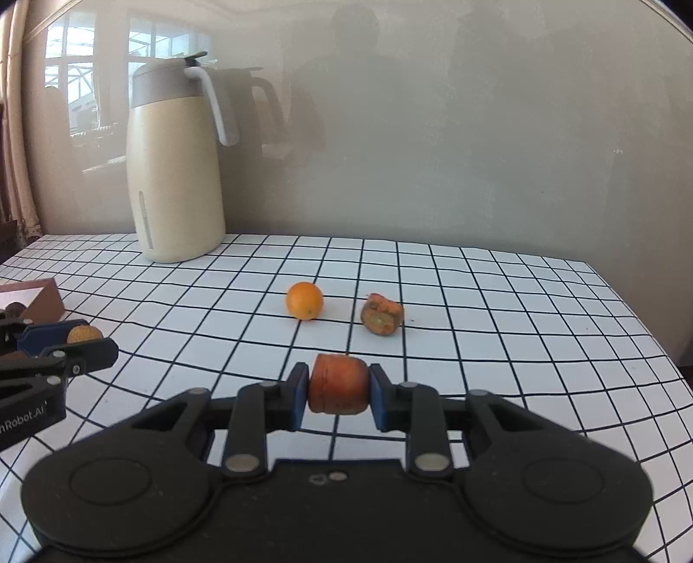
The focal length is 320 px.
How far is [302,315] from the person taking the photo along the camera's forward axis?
0.924ft

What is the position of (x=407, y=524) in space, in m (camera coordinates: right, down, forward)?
(0.011, 0.037, 0.041)

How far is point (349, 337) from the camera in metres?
0.275

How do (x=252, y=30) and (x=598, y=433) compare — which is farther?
(x=252, y=30)

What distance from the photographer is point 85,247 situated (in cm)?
45.3

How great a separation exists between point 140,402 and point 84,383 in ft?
0.227

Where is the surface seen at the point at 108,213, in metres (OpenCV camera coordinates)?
(-0.464, -0.160, 0.515)

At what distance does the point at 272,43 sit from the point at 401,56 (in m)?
0.181

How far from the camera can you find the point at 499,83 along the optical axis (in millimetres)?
334

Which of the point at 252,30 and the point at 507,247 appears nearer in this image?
the point at 252,30

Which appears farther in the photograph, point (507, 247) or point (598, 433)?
point (507, 247)

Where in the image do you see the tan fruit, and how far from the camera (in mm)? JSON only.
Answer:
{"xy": [84, 334], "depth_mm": 145}

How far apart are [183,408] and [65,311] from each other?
363mm

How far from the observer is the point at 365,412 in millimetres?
207

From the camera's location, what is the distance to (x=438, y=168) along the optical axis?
0.414 meters

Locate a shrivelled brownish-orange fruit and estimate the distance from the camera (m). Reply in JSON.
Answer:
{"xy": [382, 314], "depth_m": 0.260}

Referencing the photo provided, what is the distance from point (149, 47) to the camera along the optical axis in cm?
34.7

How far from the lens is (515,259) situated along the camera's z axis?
41.7 centimetres

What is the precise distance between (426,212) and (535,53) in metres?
0.309
